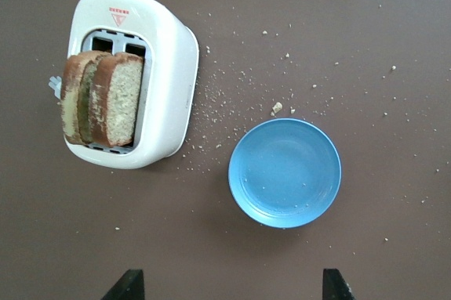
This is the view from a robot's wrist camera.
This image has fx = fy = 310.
Operator: Seen from the wrist camera, is moving the toaster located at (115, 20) toward the blue plate located at (285, 169) a move to the right or to the left?
Robot: Right.
Operator: In image coordinates, is the slice located right or left of the blue plate located at (285, 169)?
Robot: Left.
Operator: Seen from the camera, does the blue plate located at (285, 169) appear farther or closer than the toaster?
Robot: Farther.
Operator: Imagine the robot picked up the slice and placed it at the blue plate located at (285, 169). Would it have moved the object closer to the camera or farther from the camera?
Robot: Farther.
Operator: On screen, relative to the toaster, is the slice up or down?
Robot: Down.
